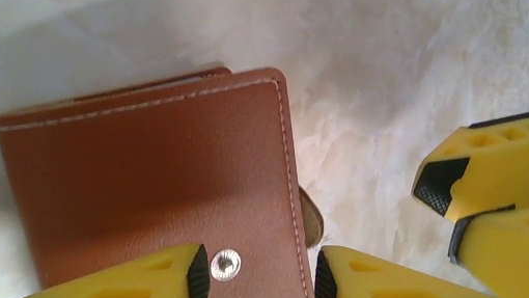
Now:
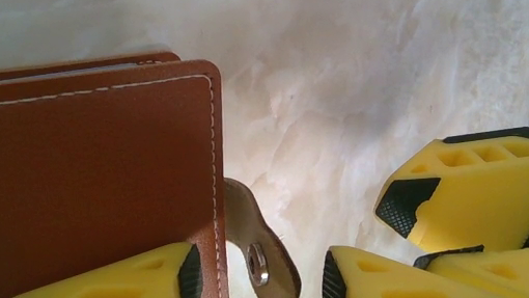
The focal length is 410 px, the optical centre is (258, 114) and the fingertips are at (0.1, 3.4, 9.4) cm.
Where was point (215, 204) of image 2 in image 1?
[291, 196]
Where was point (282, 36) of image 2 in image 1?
[322, 73]
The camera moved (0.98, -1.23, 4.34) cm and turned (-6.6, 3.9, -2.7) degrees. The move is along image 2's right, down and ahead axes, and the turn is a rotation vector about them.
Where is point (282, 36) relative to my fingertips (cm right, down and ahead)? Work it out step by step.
In image 1: (322, 73)
Lens distortion: small
Corrected for the turn = (322, 73) rotated by (6.6, -3.9, 2.7) degrees = (298, 28)
Parallax in x = 298 - 282 = 16 px
Pixels from centre = 298 - 258 = 40 px
Depth = (focal length · move right - pixels from centre · move ahead) / parallax = (410 · 0.98 - 40 · 4.34) / 16 = (401.8 - 173.6) / 16 = 228.2 / 16 = 14.3 cm
Right of the camera = (x - centre x) · depth / focal length = (282 - 258) · 14.3 / 410 = 0.8 cm
Down from the camera = (y - centre y) · depth / focal length = (36 - 114) · 14.3 / 410 = -2.7 cm
From the fingertips = (right, down, depth) - fingertips = (0.8, -2.7, 14.3) - (0.1, 3.4, 9.4) = (0.7, -6.1, 4.9) cm
Would closing now pinch that exact spot? no
